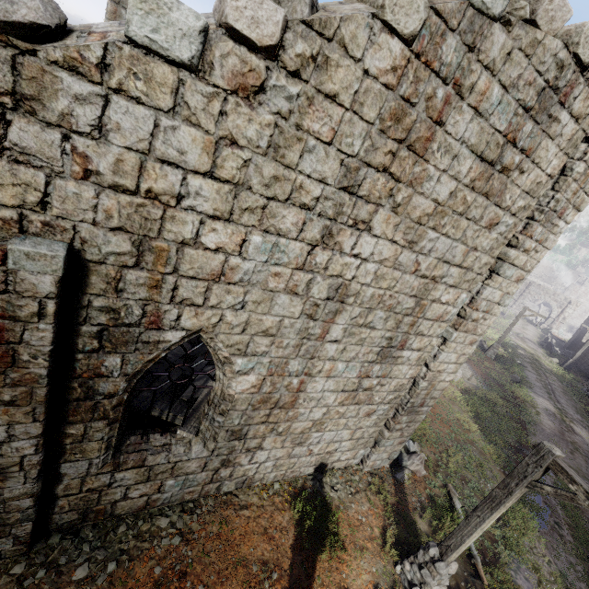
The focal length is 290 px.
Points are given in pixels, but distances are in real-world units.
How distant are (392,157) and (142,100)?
3.48m

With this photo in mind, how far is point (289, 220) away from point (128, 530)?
23.2 ft

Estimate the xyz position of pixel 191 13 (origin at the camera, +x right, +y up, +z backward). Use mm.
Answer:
(-985, 2698, -2826)

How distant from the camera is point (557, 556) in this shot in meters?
9.09

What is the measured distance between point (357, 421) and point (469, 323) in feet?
13.1

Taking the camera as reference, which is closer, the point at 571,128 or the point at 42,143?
the point at 42,143

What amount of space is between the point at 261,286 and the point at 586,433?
2359 cm

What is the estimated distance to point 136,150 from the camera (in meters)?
3.25

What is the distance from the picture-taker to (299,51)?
3379mm

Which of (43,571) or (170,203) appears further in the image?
(43,571)

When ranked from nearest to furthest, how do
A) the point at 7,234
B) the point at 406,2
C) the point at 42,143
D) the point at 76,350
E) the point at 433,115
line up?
the point at 42,143
the point at 7,234
the point at 406,2
the point at 76,350
the point at 433,115

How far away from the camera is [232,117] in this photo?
3451mm

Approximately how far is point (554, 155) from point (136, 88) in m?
7.51

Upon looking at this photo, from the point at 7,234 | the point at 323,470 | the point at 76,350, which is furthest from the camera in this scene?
the point at 323,470

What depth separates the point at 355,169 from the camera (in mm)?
4449

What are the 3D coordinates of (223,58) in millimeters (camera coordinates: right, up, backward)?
(-760, 2514, -3137)

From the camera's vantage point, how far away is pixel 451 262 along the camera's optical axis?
650 centimetres

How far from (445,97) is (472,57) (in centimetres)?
58

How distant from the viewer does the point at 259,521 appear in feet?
23.3

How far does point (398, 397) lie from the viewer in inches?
336

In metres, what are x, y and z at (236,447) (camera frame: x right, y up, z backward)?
(-1.32, -3.52, -6.77)

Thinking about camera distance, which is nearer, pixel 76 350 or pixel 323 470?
pixel 76 350

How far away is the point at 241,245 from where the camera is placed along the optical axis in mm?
4332
